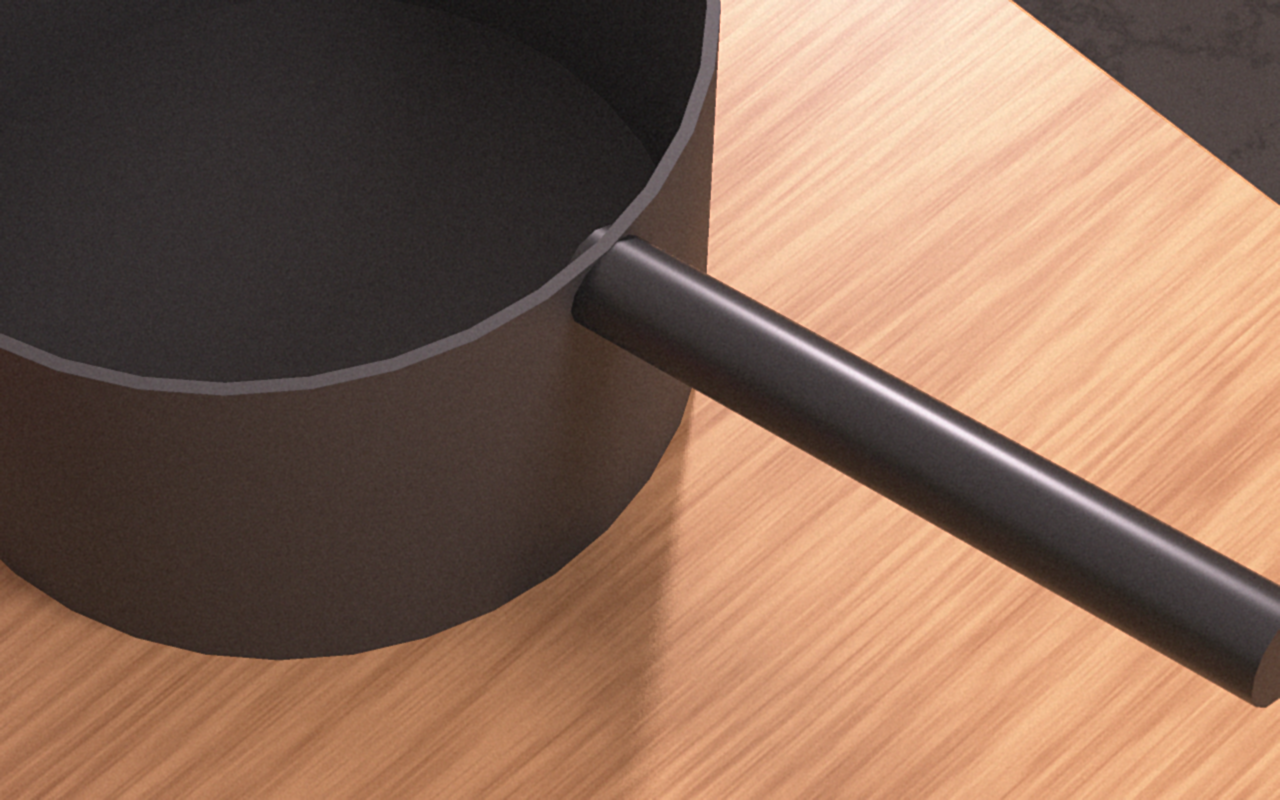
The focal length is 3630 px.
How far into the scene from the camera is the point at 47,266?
88.0 cm

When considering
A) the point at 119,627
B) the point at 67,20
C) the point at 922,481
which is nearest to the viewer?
the point at 922,481

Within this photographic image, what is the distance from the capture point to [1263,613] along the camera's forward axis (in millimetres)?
662

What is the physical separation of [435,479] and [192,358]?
116mm

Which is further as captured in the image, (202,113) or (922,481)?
(202,113)

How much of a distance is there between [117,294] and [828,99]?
7.23 inches

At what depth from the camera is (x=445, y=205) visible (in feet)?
2.914

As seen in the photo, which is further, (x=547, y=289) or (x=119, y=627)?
(x=119, y=627)

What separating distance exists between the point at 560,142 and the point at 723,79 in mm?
47

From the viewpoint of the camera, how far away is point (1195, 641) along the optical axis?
0.667 metres

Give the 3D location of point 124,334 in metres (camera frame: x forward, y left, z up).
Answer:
(0.868, 0.123, 0.016)

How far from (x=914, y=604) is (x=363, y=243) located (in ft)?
0.537

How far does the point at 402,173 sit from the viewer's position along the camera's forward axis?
89.4 centimetres

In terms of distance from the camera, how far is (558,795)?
2.640 feet

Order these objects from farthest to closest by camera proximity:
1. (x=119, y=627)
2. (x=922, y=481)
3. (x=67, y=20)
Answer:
(x=67, y=20), (x=119, y=627), (x=922, y=481)

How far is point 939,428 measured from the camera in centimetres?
70.1

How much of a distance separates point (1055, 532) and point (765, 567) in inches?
6.34

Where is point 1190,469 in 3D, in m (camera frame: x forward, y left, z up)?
(0.849, -0.129, -0.016)

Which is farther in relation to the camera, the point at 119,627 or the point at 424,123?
the point at 424,123

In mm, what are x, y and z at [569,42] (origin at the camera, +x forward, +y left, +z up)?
(901, 18, 89)

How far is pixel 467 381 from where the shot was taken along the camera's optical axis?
0.744 meters

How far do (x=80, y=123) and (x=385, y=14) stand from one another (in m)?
0.082

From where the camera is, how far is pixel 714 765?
808 millimetres
